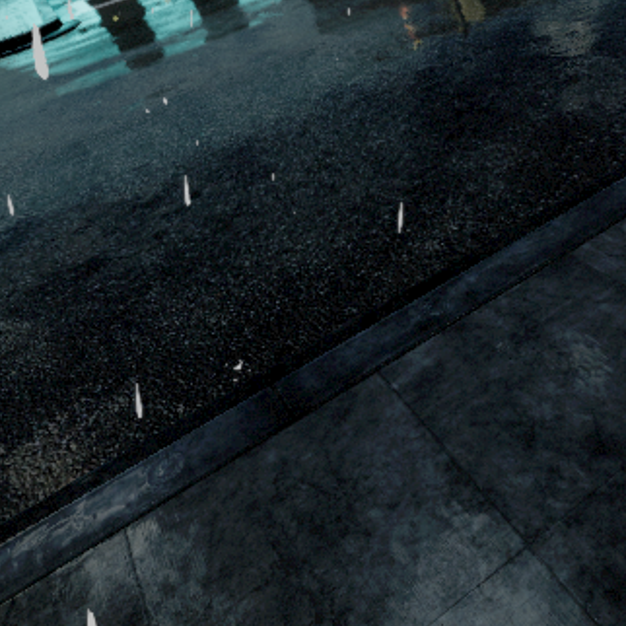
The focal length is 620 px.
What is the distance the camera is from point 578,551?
231 cm

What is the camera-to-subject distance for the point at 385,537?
2662 millimetres

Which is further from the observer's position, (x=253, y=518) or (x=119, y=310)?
(x=119, y=310)

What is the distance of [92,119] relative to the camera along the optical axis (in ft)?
31.4

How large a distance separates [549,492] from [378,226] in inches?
114

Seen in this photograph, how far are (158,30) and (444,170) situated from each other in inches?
407

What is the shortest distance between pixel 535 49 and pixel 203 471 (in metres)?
6.18

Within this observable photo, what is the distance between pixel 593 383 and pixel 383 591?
132 centimetres

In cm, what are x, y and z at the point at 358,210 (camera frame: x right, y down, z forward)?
(41, -88, 526)

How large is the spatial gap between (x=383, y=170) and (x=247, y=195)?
4.44 feet

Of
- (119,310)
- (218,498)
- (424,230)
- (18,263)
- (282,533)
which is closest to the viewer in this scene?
(282,533)

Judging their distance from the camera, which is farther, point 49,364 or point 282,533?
point 49,364

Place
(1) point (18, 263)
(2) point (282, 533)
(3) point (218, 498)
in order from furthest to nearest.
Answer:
(1) point (18, 263)
(3) point (218, 498)
(2) point (282, 533)

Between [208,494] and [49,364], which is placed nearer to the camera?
[208,494]

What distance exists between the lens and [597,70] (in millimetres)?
5932

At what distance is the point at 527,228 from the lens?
4.20 metres

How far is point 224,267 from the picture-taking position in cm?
525

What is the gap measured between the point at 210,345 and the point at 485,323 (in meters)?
1.99

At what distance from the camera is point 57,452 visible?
421cm

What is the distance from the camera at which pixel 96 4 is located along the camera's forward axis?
18.5m

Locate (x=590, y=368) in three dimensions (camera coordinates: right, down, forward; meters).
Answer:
(1.36, 0.27, 2.90)

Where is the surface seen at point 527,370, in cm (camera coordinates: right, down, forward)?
(109, 29, 303)

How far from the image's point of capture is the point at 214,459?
10.8 feet
